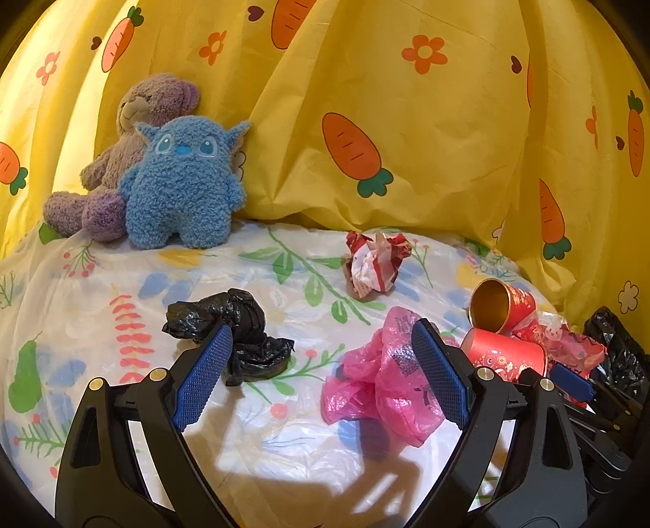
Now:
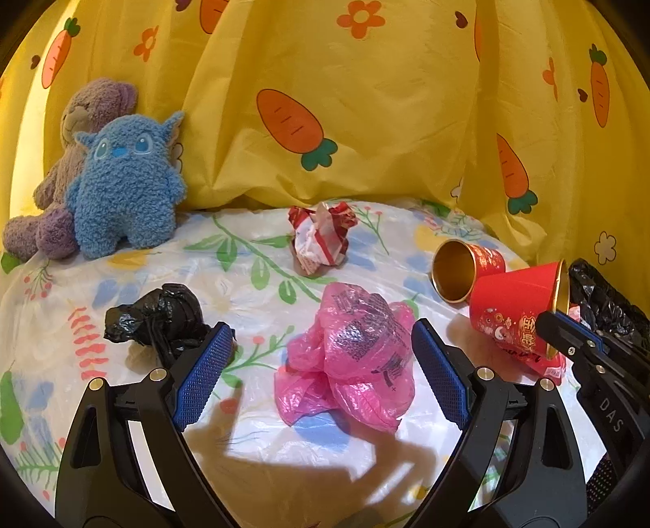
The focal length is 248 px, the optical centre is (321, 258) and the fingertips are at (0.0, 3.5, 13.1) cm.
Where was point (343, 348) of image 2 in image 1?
[397, 363]
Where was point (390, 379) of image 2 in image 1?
[428, 399]
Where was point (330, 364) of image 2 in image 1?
[382, 375]
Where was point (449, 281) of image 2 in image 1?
[484, 318]
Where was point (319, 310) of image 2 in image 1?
[381, 329]
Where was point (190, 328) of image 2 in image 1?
[252, 334]
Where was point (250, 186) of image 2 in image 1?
[309, 205]
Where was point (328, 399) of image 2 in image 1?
[369, 408]
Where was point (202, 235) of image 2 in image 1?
[257, 245]
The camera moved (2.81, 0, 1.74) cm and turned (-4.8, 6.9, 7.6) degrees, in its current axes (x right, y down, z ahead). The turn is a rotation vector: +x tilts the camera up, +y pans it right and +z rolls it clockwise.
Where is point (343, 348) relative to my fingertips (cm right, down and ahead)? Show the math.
Same point in image 1: (397, 363)
Lens distortion: too large to triangulate
Depth: about 12.0 cm
Right of the camera = (x - centre x) * depth / focal length = (343 - 321) * 12.0 / 248 = 1.1 cm
Down from the camera = (y - centre y) * depth / focal length = (348 - 258) * 12.0 / 248 = 4.4 cm
From the fingertips = (right, down, depth) - fingertips = (1.1, 4.4, 12.0) - (0.0, 3.5, 13.1) = (1.1, 0.9, -1.1) cm
Between the fingers? yes
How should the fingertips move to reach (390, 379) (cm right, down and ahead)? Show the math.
Same point in image 1: (428, 399)
Lens distortion: too large to triangulate
Depth: about 12.4 cm
Right of the camera: about 3.9 cm
Down from the camera: about 6.8 cm
From the fingertips = (right, down, depth) - fingertips = (3.9, 6.8, 12.4) - (0.0, 3.5, 13.1) = (3.9, 3.3, -0.7) cm
Between the fingers? no
